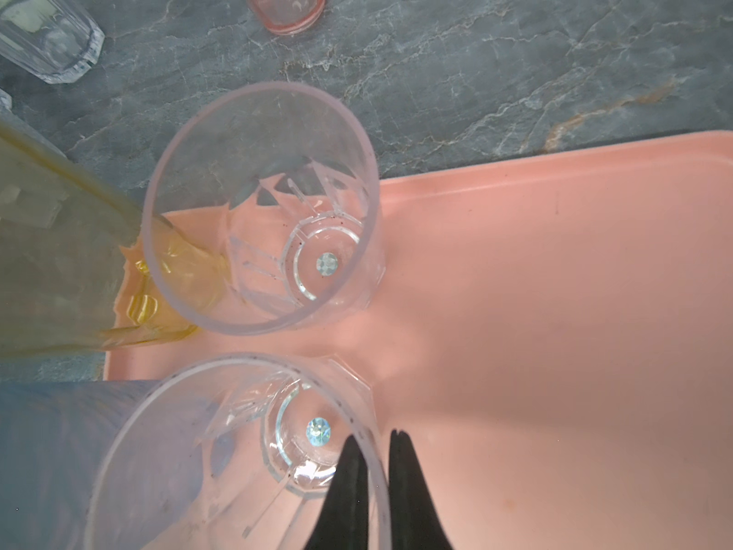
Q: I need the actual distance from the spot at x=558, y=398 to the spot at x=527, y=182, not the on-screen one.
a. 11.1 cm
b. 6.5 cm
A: a
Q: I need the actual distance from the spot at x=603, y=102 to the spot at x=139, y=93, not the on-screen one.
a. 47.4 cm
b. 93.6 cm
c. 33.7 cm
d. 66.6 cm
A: c
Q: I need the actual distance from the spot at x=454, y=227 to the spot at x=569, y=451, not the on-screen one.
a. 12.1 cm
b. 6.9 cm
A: a
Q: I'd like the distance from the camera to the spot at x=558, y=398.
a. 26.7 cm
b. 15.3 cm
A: b
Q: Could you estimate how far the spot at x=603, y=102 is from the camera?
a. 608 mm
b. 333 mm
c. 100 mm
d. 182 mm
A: d
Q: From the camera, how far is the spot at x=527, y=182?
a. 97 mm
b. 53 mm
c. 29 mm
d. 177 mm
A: d
